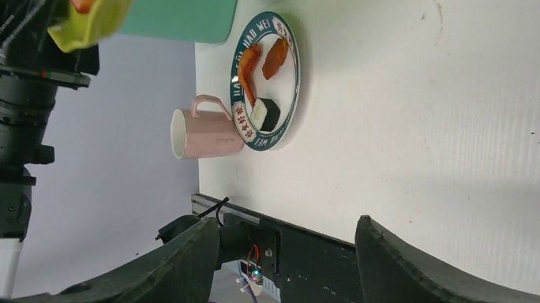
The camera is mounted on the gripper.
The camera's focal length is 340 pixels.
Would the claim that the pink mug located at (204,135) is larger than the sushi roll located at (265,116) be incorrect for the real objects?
no
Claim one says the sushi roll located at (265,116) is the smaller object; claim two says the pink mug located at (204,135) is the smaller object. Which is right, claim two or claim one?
claim one
